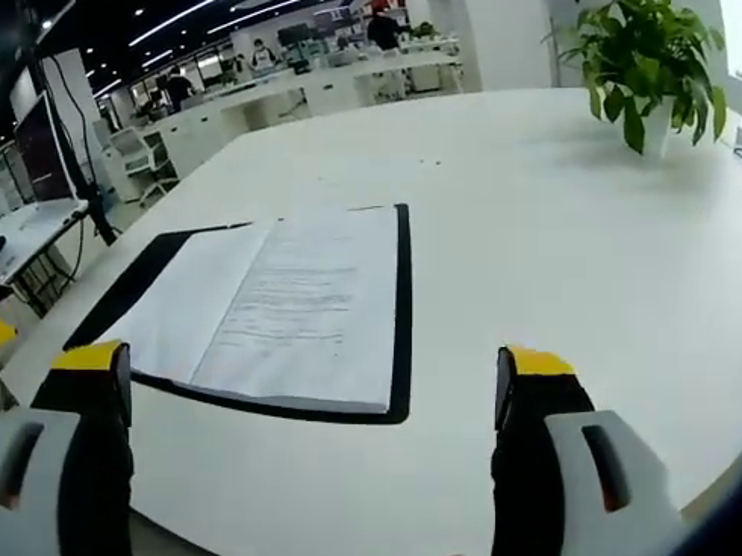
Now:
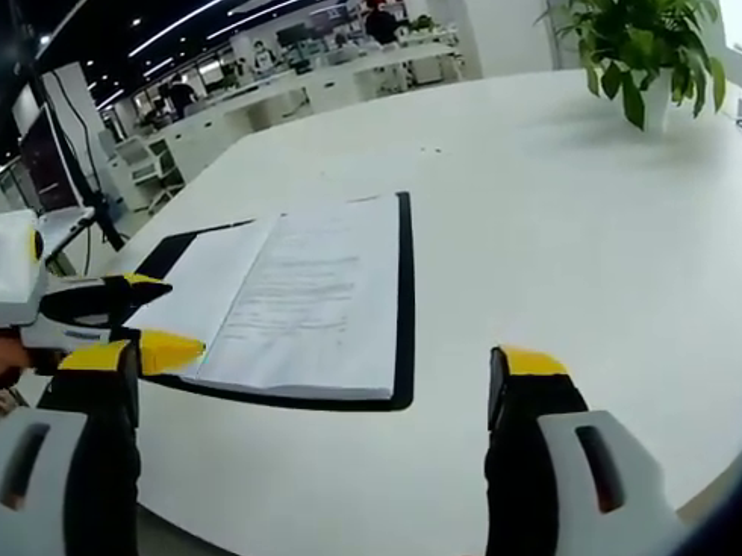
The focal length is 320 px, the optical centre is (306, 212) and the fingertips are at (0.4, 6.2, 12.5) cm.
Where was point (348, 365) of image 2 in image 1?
[344, 378]
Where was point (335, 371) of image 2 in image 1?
[331, 383]
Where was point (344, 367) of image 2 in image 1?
[340, 379]
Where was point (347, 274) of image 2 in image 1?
[345, 285]
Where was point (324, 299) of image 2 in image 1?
[321, 309]
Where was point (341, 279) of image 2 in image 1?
[338, 290]
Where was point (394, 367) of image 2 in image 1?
[390, 381]
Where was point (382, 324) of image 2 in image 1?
[379, 338]
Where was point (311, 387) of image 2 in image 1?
[307, 398]
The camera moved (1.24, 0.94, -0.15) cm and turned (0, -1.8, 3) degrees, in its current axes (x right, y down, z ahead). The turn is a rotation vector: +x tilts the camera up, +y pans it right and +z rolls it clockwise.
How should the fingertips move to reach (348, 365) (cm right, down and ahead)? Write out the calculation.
Same point in image 1: (344, 378)
Lens distortion: too large to triangulate
Depth by eye ≈ 23.4 cm
Right of the camera ≈ 3.4 cm
Down from the camera ≈ 12.2 cm
Offset = (right, down, depth) - fingertips = (3.4, 12.2, 23.4) - (0.4, 6.2, 12.5) = (3.0, 6.0, 10.9) cm
Between the fingers? no
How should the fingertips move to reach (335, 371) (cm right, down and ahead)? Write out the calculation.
Same point in image 1: (331, 383)
Lens distortion: too large to triangulate
Depth by eye ≈ 23.2 cm
Right of the camera ≈ 2.3 cm
Down from the camera ≈ 12.7 cm
Offset = (right, down, depth) - fingertips = (2.3, 12.7, 23.2) - (0.4, 6.2, 12.5) = (1.9, 6.5, 10.7) cm
Between the fingers? no
